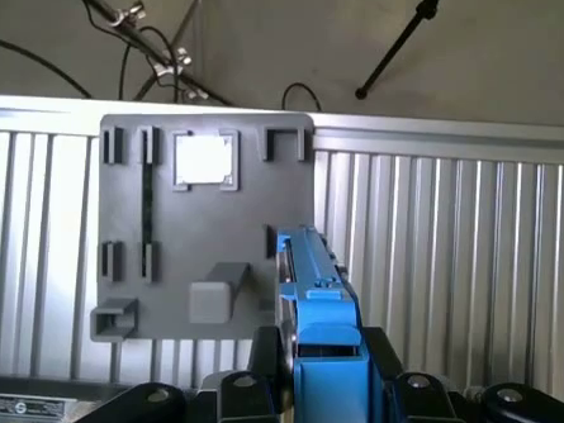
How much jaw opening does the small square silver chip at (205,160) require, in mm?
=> Roughly 54 millimeters.
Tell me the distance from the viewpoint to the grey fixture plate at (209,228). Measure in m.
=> Roughly 0.479 meters.
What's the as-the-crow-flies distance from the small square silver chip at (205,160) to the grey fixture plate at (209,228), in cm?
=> Roughly 6.7 centimeters.
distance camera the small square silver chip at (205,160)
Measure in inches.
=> Roughly 18.4 inches.
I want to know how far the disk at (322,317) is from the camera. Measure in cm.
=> Roughly 12.1 centimeters.
